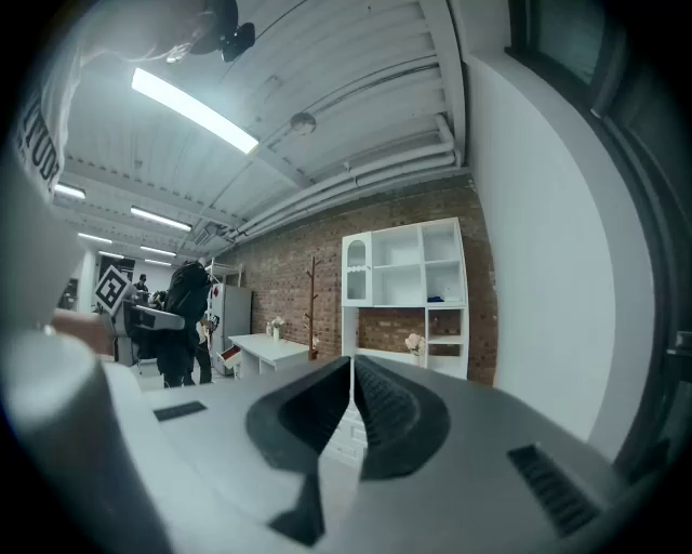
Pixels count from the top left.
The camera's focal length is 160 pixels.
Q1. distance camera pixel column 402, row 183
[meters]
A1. 1.643 m

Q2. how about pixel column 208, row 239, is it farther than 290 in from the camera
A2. no

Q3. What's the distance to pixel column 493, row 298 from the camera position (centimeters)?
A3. 112.3 cm

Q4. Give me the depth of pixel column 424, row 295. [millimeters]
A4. 1125 mm

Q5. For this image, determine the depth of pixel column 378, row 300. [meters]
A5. 1.420 m

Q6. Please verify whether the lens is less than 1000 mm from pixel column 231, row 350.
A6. no

